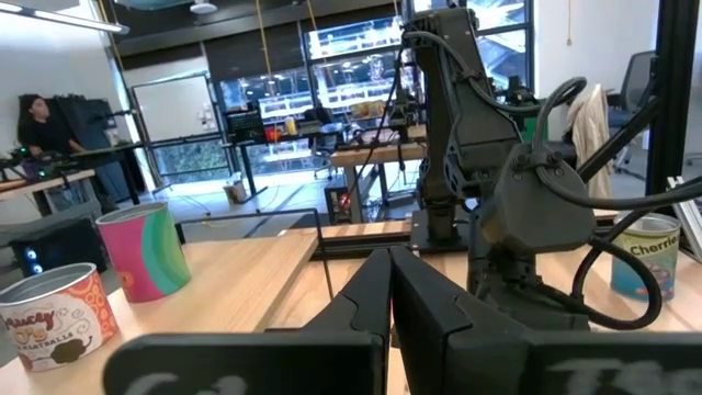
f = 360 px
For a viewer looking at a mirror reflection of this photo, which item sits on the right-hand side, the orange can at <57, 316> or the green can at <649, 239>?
the orange can
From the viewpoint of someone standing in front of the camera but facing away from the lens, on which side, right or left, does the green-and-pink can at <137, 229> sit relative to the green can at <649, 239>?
left
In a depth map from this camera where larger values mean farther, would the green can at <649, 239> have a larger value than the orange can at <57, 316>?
yes
